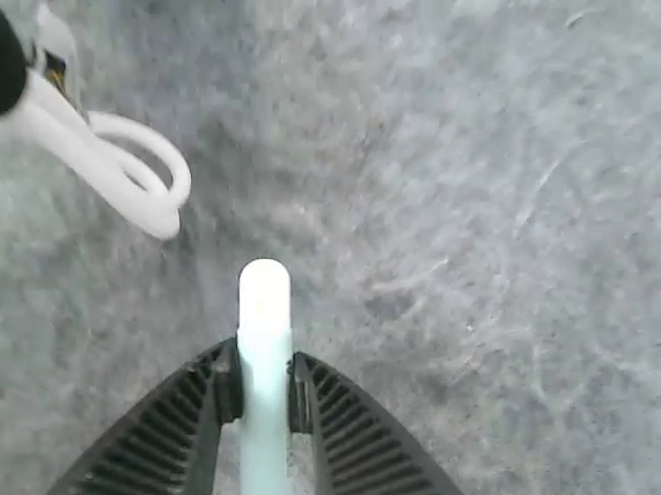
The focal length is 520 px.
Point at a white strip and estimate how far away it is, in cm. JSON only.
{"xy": [263, 301], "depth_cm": 13.3}
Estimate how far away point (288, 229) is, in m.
0.186
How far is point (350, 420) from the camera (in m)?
0.107
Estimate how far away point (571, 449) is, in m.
0.179
